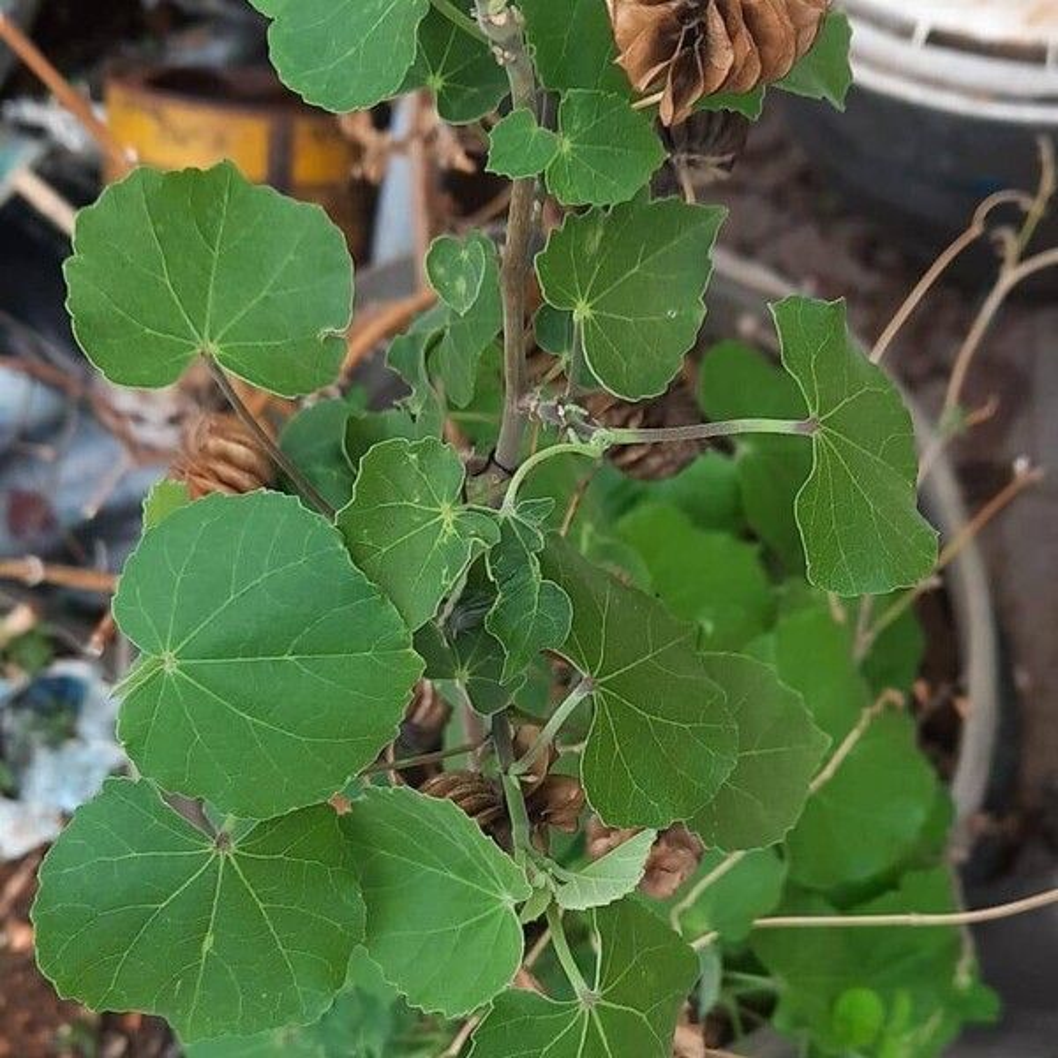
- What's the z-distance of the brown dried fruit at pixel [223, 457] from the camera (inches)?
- That's 13.0 inches.
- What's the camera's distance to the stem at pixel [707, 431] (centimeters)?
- Roughly 29.1 centimeters.
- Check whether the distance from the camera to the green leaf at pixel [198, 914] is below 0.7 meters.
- yes
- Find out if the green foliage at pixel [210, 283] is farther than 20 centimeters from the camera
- yes
